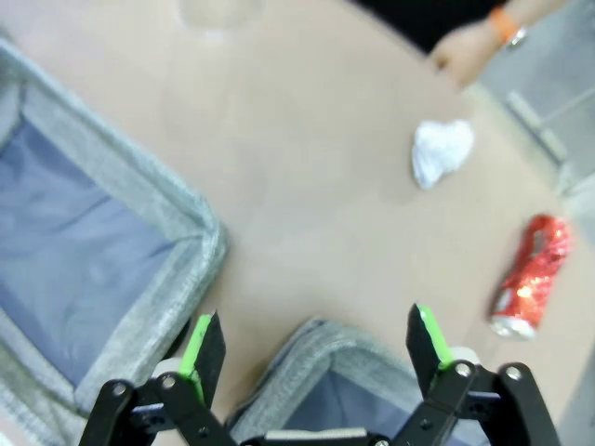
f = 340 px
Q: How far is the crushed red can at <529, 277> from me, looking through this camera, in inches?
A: 10.9 inches
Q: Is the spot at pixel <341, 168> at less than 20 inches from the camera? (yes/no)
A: yes
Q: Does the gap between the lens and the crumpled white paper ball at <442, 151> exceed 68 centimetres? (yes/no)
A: no
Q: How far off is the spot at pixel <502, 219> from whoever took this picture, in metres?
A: 0.321 metres
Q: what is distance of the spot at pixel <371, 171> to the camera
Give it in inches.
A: 11.9 inches
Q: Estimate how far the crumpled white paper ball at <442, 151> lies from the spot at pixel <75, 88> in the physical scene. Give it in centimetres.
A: 36.3 centimetres
